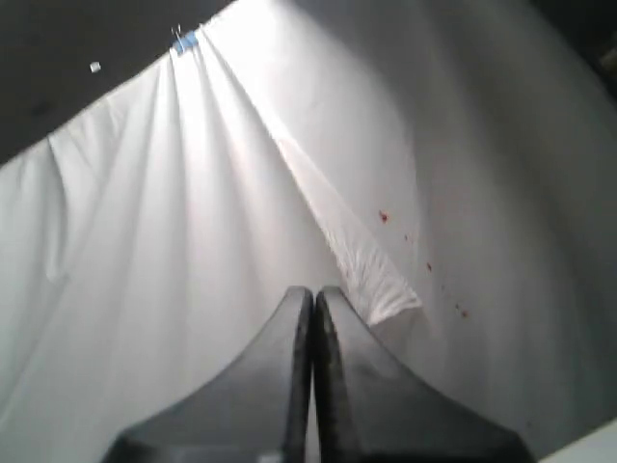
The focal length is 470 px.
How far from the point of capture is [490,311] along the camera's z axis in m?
0.903

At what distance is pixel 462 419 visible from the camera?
0.203 ft

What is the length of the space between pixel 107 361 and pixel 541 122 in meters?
0.904

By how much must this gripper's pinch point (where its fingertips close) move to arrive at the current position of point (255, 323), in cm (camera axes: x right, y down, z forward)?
(-9.5, 17.0, 74.5)

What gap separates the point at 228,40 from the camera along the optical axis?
881 mm

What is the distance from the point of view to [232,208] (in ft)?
2.899

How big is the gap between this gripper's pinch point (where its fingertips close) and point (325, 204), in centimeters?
76.1

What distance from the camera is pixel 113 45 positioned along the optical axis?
874 millimetres

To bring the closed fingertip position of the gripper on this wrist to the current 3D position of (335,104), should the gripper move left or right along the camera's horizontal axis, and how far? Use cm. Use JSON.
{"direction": "right", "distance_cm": 4.9}

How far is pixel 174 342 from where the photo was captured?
869mm

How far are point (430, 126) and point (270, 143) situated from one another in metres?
0.297

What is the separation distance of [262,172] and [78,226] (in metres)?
0.356

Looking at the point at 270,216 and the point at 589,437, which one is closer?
the point at 589,437

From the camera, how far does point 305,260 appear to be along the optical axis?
85.9 cm

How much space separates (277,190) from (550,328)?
0.567 meters

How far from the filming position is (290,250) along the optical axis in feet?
2.816

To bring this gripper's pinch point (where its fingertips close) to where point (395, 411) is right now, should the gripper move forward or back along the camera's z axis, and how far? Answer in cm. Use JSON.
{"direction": "back", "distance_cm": 5.7}

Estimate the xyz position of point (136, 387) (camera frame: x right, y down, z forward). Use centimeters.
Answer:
(-31.3, 32.1, 87.5)

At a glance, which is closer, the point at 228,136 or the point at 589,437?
the point at 589,437

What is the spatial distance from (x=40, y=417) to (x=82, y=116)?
0.561 metres

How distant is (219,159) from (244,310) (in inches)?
11.04

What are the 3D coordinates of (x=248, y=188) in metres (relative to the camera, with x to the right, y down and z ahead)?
(-0.110, -0.043, 0.878)

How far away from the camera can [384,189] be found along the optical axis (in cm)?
89.0

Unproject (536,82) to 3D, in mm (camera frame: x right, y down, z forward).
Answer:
(410, -232, 860)
